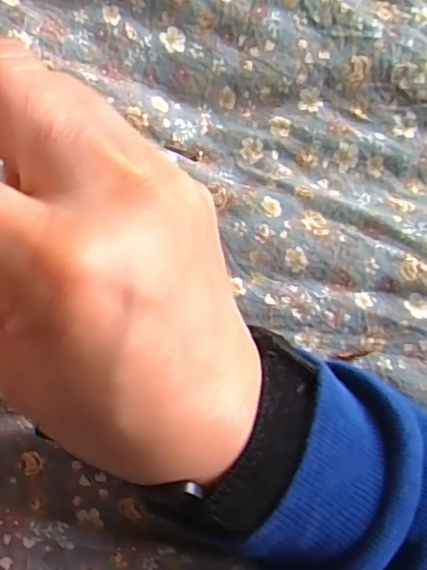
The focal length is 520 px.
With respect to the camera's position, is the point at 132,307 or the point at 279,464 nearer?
the point at 132,307

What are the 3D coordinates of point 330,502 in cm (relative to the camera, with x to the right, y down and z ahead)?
(3.5, 6.7, 15.6)

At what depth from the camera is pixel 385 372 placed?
0.24 m

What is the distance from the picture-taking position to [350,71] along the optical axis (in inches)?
10.32

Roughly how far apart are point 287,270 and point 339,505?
113 mm

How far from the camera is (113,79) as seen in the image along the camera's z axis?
0.26 metres

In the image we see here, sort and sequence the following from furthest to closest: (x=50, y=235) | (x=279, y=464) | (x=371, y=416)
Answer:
(x=371, y=416)
(x=279, y=464)
(x=50, y=235)

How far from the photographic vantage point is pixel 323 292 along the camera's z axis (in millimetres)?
243

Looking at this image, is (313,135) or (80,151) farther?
(313,135)

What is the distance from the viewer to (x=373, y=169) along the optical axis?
0.863 ft

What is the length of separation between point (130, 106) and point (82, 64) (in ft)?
0.10

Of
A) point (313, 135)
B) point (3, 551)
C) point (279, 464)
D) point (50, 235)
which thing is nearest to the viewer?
point (50, 235)

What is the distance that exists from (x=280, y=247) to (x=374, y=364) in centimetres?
7.0

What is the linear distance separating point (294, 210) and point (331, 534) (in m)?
0.14

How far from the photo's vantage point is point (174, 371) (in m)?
0.12

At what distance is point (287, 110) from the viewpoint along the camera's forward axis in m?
0.27

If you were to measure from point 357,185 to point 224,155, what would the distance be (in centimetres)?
6.6

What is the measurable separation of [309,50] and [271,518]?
0.21 m

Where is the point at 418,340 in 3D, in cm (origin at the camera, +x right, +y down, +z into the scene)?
(9.3, 2.7, 24.5)

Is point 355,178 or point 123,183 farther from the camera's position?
point 355,178

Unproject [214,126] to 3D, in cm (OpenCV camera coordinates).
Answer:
(-0.1, -7.6, 26.1)

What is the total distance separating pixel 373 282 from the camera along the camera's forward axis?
0.805 ft

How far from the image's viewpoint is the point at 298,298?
240 millimetres
